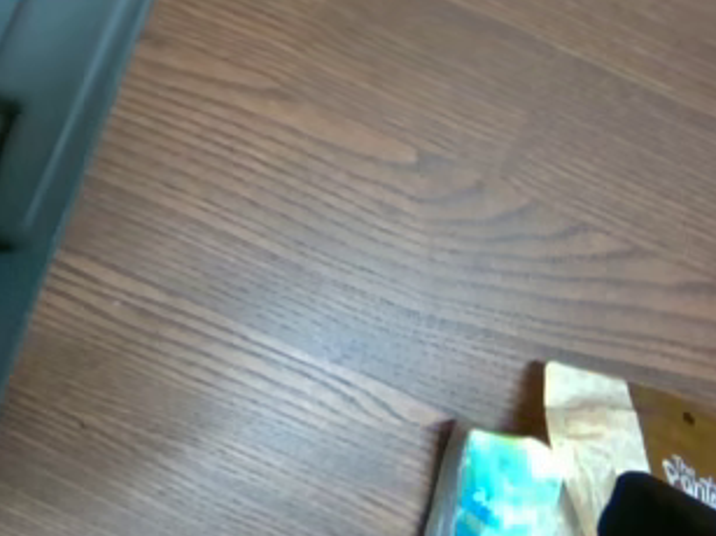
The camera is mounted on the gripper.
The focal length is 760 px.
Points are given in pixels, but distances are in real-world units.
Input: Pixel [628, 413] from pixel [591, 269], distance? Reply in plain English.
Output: I get 7.8 cm.
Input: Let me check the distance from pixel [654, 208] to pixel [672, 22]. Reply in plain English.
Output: 11.2 cm
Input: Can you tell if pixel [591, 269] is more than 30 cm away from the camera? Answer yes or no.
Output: Yes
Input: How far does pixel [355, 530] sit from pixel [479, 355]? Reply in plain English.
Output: Looks like 10.9 cm.
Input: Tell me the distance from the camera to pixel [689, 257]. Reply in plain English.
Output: Approximately 45.0 cm.
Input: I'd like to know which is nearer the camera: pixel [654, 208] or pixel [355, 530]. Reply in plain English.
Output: Pixel [355, 530] is closer.
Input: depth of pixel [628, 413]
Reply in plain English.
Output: Estimated at 40.4 cm.
